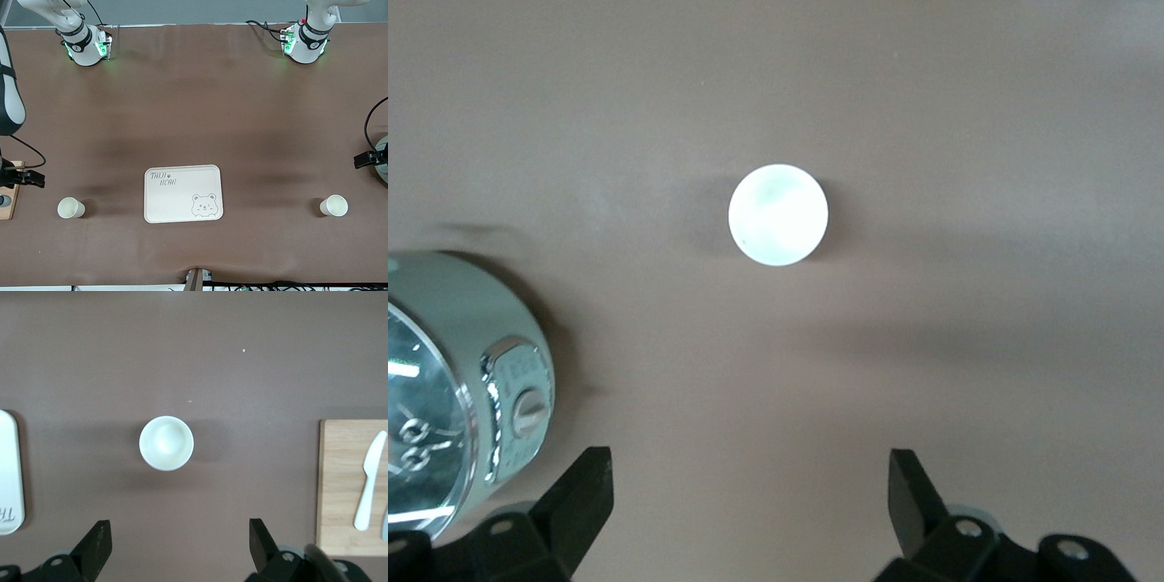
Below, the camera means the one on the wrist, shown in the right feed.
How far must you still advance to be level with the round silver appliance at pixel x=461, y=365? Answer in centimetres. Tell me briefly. Approximately 18 centimetres.
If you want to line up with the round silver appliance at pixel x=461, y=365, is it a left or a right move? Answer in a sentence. I'm going with left.
